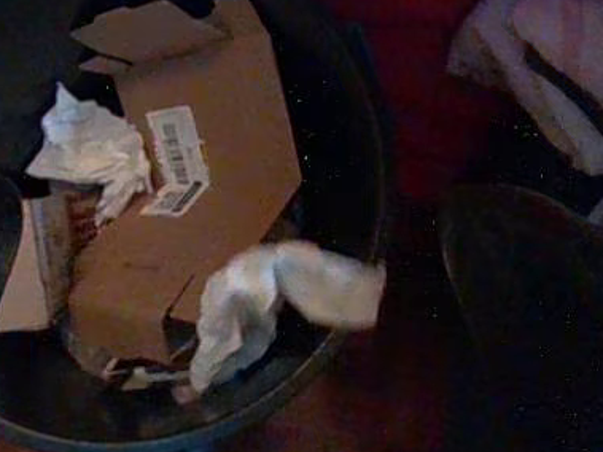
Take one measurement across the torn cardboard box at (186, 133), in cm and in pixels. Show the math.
Real span ≈ 18.8 cm
Edges: (182, 345), (189, 18)
Span in the image = √((189 - 182)² + (345 - 18)²) = 327 px
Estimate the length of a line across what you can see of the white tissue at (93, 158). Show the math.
Real span ≈ 8.5 cm
Edges: (41, 120), (137, 191)
Span in the image = √((137 - 41)² + (191 - 120)²) = 119 px
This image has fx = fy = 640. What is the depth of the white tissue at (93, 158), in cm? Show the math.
Depth = focal length × real span / span in the image = 640 × 8.5 / 119 = 45.7 cm
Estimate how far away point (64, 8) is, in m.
0.389
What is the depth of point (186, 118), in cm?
43.7
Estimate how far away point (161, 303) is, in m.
0.359
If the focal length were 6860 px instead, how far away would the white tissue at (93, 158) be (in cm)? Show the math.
Depth = focal length × real span / span in the image = 6860 × 8.5 / 119 = 490.0 cm
